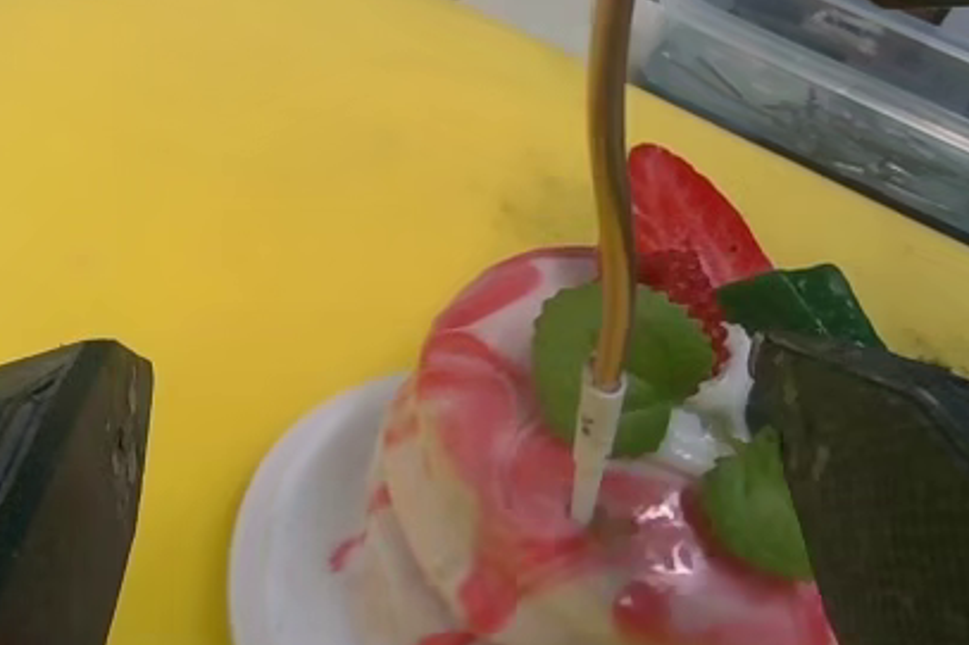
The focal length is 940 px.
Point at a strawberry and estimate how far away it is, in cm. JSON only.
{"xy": [674, 272], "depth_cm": 13.5}
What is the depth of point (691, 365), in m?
0.126
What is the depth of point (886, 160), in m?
0.406
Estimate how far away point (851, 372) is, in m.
0.082
